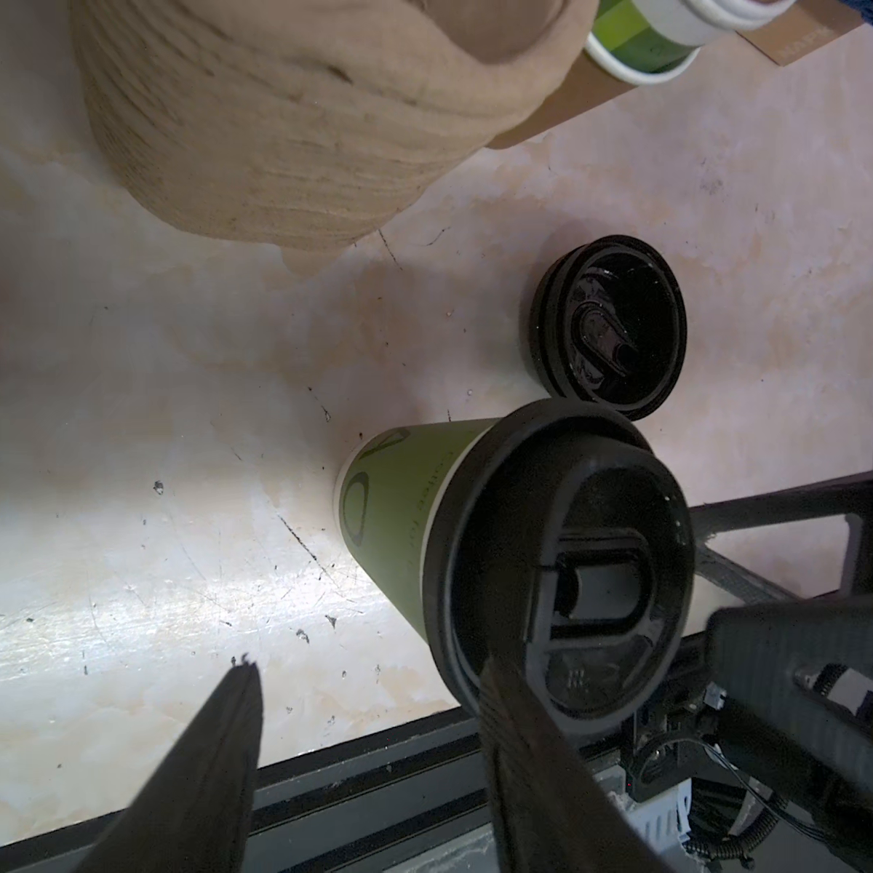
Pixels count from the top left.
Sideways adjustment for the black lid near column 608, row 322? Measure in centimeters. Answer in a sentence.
Compared with the fingertips, the black lid near column 608, row 322 sits off to the side by 13.6 cm right.

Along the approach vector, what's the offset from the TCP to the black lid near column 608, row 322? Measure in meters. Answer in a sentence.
Along the tool axis, the black lid near column 608, row 322 sits beyond the tool tip by 0.203 m.

